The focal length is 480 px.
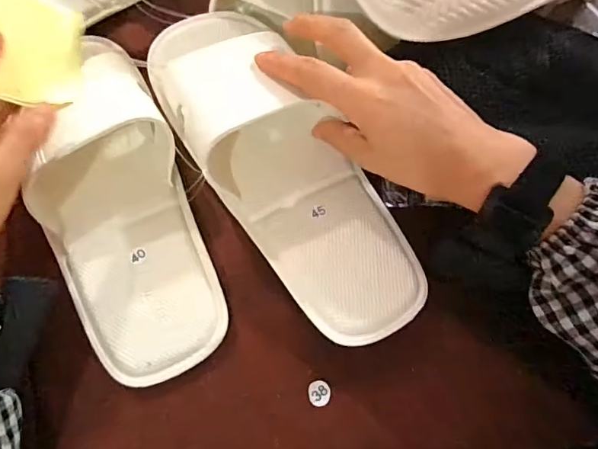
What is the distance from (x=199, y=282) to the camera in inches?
12.81

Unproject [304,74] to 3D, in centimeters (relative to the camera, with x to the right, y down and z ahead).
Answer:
(0.3, -9.4, 29.9)

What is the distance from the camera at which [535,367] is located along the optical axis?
18.45 inches

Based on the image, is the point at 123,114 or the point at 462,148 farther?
the point at 123,114

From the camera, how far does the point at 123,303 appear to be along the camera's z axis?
317 millimetres

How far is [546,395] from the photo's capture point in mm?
465

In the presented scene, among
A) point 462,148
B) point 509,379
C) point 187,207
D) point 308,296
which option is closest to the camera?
point 462,148

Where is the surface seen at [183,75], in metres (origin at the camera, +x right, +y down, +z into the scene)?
(-0.081, -0.105, 0.336)

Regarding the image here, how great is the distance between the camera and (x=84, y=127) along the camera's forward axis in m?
0.32

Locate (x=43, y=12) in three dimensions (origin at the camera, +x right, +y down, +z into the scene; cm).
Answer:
(-18.5, -15.4, 34.5)

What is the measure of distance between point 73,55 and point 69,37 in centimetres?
1.3

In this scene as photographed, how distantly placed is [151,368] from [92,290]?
2.69 inches

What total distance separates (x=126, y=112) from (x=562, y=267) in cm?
29.5

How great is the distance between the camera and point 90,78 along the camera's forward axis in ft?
1.13

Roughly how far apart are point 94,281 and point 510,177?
27.2 cm

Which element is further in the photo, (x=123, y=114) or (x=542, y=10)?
(x=542, y=10)

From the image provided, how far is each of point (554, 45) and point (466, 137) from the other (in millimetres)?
162

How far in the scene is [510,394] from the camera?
1.575 feet

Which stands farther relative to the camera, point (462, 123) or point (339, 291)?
point (339, 291)

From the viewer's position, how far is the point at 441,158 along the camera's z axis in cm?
28.1

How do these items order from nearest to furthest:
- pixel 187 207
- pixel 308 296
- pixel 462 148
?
pixel 462 148 → pixel 308 296 → pixel 187 207

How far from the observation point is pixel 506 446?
47.4cm

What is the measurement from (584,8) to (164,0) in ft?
1.13
